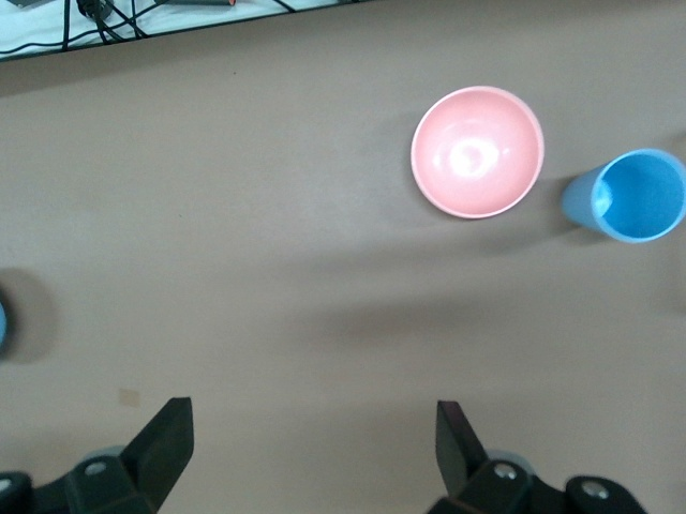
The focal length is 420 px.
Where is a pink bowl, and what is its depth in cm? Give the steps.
Location: (477, 144)
Edges: (412, 152), (543, 152)
Size in the image = 543 - 412 = 131 px
Physical size ≈ 13.7 cm
Distance = focal length · physical size / size in the image = 420 · 13.7 / 131 = 43.9 cm
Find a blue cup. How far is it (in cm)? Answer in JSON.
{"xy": [629, 198], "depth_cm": 44.3}
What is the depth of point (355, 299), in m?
0.524
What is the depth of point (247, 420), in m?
0.554
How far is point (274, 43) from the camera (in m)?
0.504
